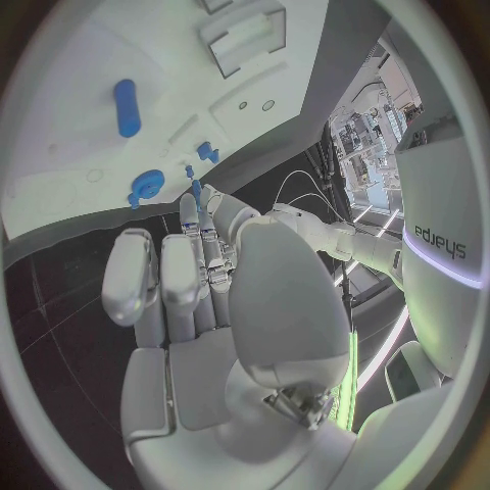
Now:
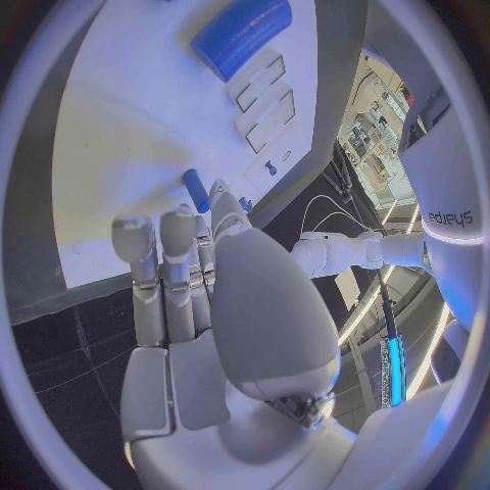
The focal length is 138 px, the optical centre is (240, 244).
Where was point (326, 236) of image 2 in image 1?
[299, 213]
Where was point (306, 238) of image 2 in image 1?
[279, 209]
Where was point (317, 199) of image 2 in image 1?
[298, 174]
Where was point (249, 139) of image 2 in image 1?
[215, 52]
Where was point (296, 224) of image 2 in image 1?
[270, 194]
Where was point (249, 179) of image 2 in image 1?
[217, 119]
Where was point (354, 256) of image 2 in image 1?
[324, 242]
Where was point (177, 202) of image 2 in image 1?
[115, 129]
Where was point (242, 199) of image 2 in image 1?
[206, 144]
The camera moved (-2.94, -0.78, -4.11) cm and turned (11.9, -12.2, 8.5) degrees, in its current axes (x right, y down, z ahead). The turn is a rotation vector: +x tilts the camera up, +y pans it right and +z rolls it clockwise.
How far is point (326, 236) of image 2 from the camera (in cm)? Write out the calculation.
Same point in image 1: (299, 213)
Lens distortion: too large to triangulate
Estimated depth ≈ 36.0 cm
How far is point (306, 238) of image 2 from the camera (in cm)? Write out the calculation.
Same point in image 1: (279, 209)
Lens distortion: too large to triangulate
Estimated depth ≈ 36.6 cm
